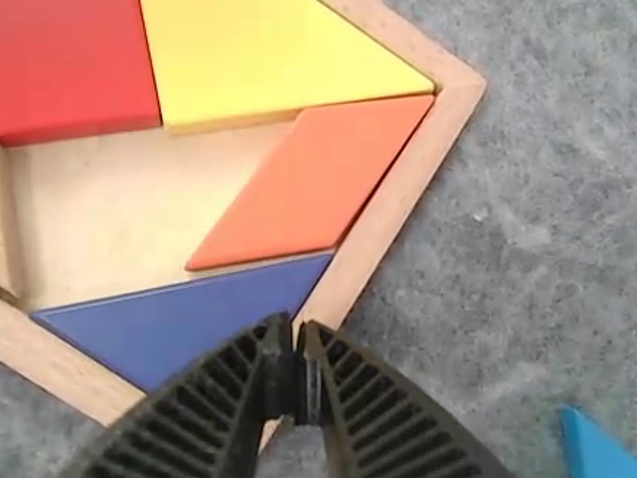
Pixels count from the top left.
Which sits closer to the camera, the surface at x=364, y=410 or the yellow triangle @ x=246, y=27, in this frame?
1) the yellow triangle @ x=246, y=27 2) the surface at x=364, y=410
2
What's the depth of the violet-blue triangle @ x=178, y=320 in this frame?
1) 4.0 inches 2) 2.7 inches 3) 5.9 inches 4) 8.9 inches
3
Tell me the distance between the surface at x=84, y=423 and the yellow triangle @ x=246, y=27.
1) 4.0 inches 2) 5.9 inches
1
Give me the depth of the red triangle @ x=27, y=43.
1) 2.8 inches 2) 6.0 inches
2
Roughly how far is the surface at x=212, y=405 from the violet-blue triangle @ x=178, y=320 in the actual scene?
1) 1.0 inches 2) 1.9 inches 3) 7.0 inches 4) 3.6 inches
2
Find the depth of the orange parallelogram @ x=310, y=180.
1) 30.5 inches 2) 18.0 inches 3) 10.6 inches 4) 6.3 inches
4
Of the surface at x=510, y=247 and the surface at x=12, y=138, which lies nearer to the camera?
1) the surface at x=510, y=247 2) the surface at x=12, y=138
2
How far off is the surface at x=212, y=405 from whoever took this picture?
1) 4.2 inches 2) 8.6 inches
1
